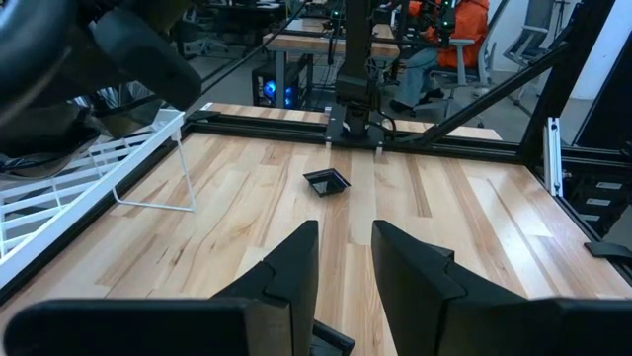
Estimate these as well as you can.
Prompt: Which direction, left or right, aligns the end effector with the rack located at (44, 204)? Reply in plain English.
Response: That's left.

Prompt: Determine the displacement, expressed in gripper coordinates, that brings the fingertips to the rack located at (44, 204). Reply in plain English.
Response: The gripper should go 24.1 centimetres to the left, 5.4 centimetres down and 14.7 centimetres forward.

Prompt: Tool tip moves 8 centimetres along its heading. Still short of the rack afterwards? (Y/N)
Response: Y

